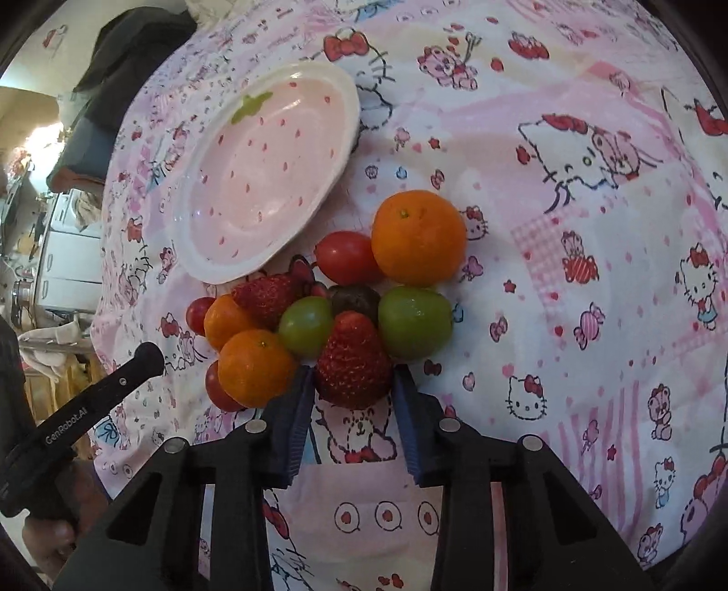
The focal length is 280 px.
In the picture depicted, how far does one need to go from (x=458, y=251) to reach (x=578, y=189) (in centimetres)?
6.5

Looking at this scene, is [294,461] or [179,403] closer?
[294,461]

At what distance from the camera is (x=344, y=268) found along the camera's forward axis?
13.7 centimetres

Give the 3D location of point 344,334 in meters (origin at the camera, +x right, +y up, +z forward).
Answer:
(-0.003, -0.013, 0.108)

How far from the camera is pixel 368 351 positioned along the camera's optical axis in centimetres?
10.8

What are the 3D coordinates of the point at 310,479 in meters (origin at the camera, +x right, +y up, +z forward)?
(-0.024, -0.098, 0.132)

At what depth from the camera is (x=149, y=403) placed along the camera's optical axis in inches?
9.63

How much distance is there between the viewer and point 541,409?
8.2 centimetres

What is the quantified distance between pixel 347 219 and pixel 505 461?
141 mm

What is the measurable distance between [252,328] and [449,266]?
115mm

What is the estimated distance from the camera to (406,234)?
107 mm

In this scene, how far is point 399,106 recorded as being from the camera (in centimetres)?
14.2

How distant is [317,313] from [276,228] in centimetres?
8.2

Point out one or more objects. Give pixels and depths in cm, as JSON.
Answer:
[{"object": "strawberry", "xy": [354, 362], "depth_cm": 10.7}, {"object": "dark grape", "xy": [354, 299], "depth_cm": 12.7}]

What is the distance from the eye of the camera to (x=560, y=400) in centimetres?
8.0

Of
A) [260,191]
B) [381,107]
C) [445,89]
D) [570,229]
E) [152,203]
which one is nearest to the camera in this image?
[570,229]

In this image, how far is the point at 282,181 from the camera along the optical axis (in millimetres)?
195

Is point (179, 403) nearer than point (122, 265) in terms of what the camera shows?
Yes
